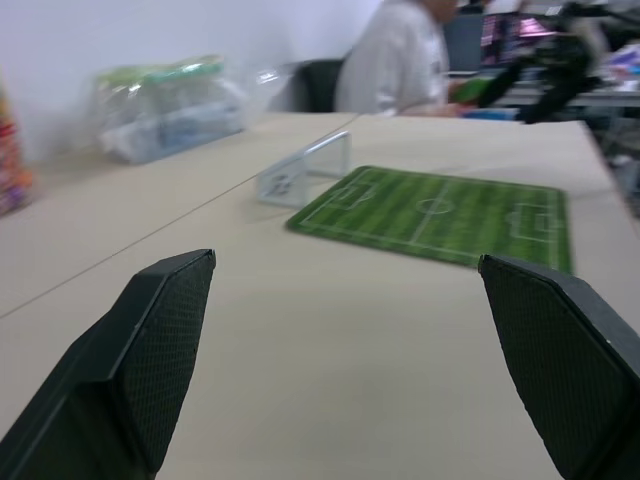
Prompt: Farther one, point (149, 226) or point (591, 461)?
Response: point (149, 226)

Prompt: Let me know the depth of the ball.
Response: not in frame

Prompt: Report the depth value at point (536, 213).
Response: 36.6 centimeters

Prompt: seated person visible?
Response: yes

